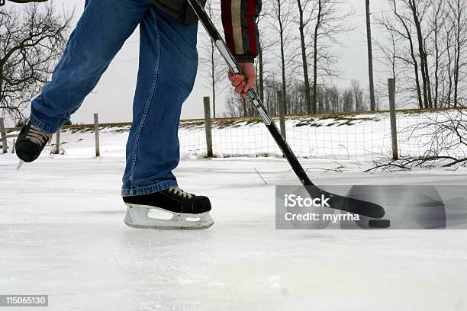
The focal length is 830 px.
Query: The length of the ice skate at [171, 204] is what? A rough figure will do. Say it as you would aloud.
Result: thirty centimetres
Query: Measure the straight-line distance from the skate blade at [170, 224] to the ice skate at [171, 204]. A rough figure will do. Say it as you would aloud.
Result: nine centimetres
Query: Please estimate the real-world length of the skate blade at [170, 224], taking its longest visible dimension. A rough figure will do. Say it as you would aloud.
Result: thirty-three centimetres
